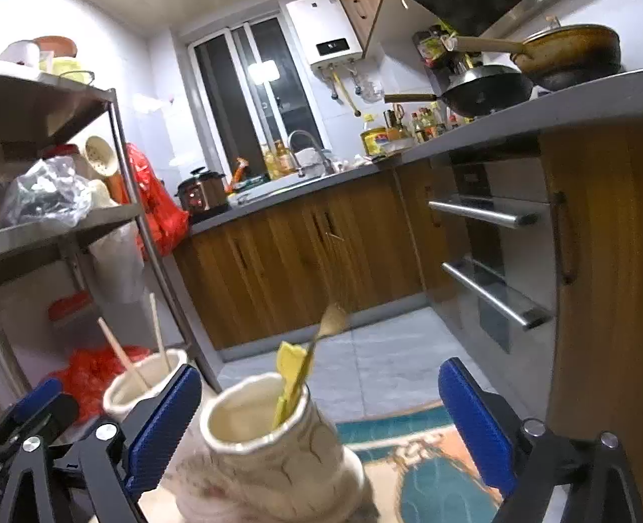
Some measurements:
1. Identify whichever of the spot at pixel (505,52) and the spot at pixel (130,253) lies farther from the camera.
The spot at pixel (130,253)
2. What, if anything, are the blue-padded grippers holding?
The grippers are open and do not appear to be holding anything.
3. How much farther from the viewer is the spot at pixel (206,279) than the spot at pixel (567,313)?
1.147m
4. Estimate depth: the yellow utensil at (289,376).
0.196m
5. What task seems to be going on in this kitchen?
Handling utensils in ceramic holders
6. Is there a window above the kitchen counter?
Yes, there is a window above the counter near the sink.
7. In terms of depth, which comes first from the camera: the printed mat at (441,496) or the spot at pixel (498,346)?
The printed mat at (441,496)
